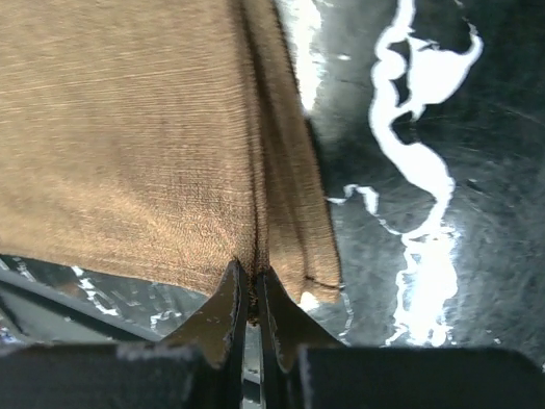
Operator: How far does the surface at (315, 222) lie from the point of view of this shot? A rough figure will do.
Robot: It's 15 cm away.
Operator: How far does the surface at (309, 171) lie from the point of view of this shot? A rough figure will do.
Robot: It's 14 cm away.
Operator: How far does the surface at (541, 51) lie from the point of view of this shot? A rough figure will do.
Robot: It's 9 cm away.
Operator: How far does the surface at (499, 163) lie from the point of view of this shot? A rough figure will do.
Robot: It's 11 cm away.
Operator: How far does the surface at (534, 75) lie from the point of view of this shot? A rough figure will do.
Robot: It's 9 cm away.
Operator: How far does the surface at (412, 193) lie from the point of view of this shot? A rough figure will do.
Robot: It's 13 cm away.
